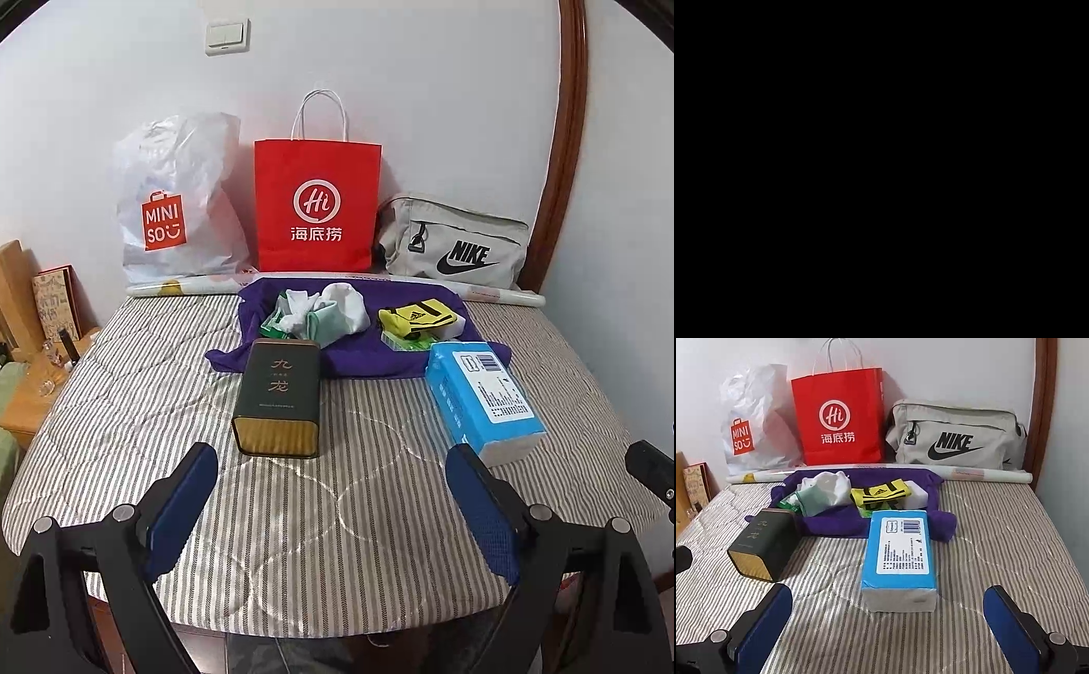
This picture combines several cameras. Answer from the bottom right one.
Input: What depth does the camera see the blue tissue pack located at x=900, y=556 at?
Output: ~12 inches.
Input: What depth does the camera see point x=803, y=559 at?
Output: ~15 inches.
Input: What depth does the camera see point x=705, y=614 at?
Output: ~11 inches.
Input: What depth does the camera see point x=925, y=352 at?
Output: ~23 inches.
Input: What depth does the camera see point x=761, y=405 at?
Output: ~22 inches.
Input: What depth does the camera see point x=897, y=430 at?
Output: ~25 inches.
